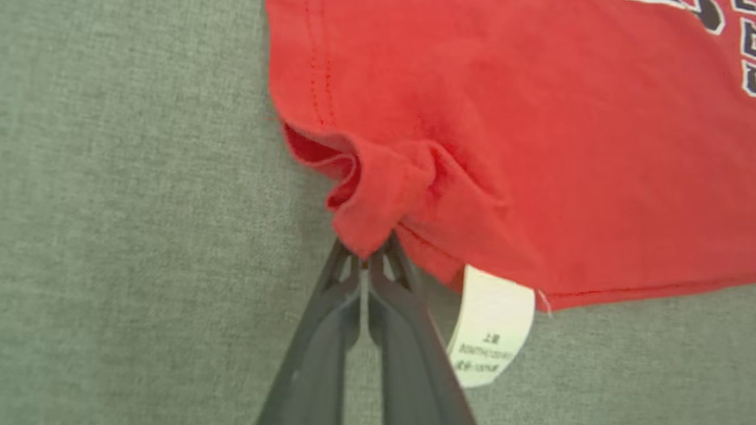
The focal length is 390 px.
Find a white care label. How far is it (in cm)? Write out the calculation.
Pixel: (491, 326)
Opposite edges: (478, 386), (502, 278)
Apparent size = √((502 - 478)² + (386 - 278)²) = 111 px
True size ≈ 2.9 cm
Depth = focal length · true size / apparent size = 390 · 2.9 / 111 = 10.2 cm
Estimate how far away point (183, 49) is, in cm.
10.6
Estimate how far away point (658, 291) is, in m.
0.14
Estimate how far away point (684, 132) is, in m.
0.16
